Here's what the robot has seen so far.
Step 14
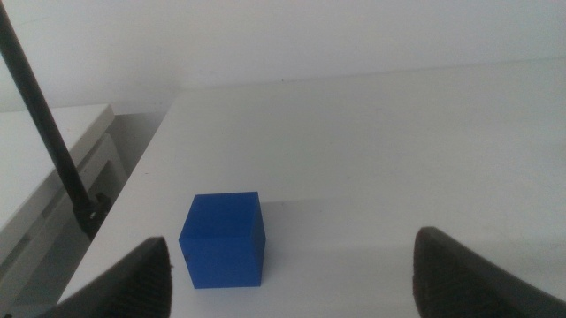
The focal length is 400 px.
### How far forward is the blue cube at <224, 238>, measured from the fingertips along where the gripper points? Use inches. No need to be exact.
5 inches

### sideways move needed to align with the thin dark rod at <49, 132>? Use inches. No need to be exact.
9 inches left

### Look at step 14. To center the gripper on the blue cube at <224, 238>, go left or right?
Left

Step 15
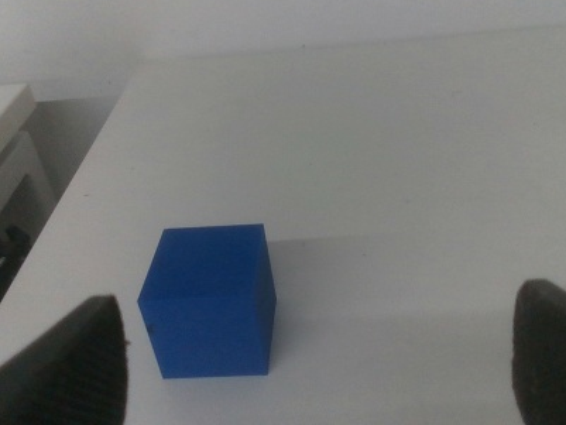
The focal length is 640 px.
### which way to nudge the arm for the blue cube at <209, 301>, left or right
Left

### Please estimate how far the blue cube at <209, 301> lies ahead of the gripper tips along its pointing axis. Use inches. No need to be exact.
5 inches

